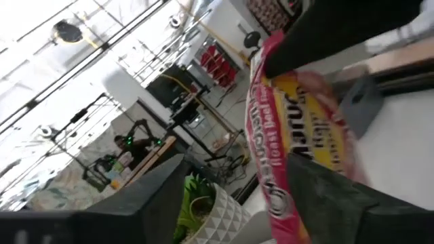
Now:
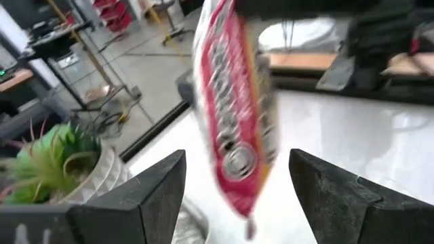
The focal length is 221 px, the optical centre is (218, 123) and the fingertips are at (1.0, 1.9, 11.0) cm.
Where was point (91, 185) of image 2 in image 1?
[211, 224]
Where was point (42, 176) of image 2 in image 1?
[177, 218]
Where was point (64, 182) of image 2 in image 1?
[193, 223]
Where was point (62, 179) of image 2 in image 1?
[190, 220]
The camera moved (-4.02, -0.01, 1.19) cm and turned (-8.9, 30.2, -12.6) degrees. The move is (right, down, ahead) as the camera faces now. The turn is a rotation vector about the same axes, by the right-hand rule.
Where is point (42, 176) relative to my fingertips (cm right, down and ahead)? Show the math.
In image 1: (177, 218)
Lens distortion: small, but the parallax is too slight for a reliable depth
Depth ~ 23.4 cm
Right of the camera ~ -19.0 cm
Down from the camera ~ 5.7 cm
Offset = (right, down, depth) - fingertips = (-19.0, 5.7, 23.4) - (1.0, 1.9, 11.0) = (-20.0, 3.8, 12.4) cm
Would closing now pinch that exact spot? no
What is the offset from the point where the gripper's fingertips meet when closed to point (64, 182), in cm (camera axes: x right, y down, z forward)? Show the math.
In image 1: (193, 223)
Lens distortion: small
Corrected for the turn = (193, 223) rotated by (8.9, -30.2, 12.6) degrees = (36, 180)
Disparity in x = 36 - 64 = -28 px
Pixels from centre = 36 - 218 = -182 px
Depth = (focal length * move right - pixels from centre * move ahead) / disparity = (221 * (-4.02) - (-182) * 1.19) / (-28) = (-888.42 - (-216.58)) / (-28) = -671.84 / (-28) = 24.0 cm
Right of the camera ~ -17.0 cm
Down from the camera ~ 6.5 cm
Offset = (right, down, depth) - fingertips = (-17.0, 6.5, 24.0) - (1.0, 1.9, 11.0) = (-18.0, 4.6, 13.0) cm
Would closing now pinch that exact spot? no
